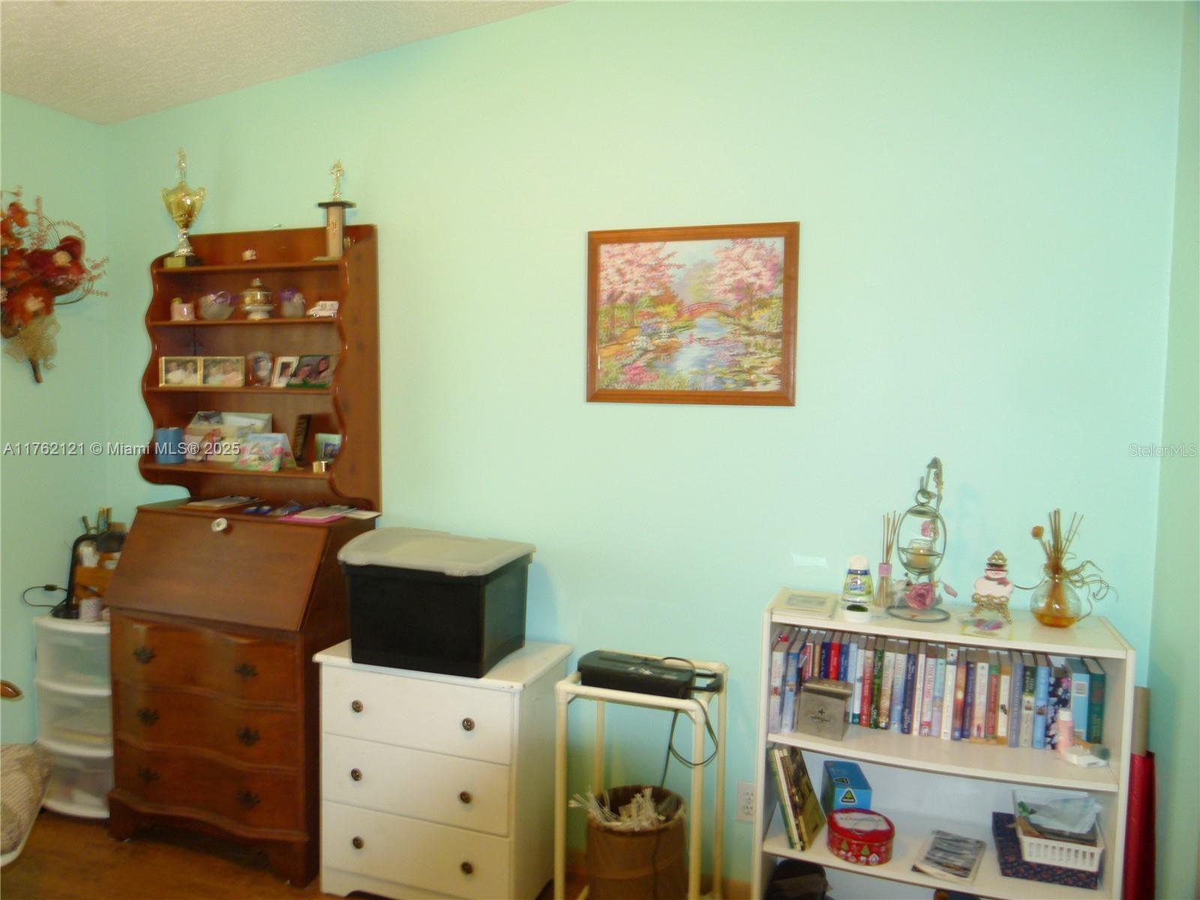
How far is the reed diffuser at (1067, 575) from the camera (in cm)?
202.1
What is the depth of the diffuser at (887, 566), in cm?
218.0
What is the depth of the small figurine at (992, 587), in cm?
207.5
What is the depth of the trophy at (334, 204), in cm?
259.6
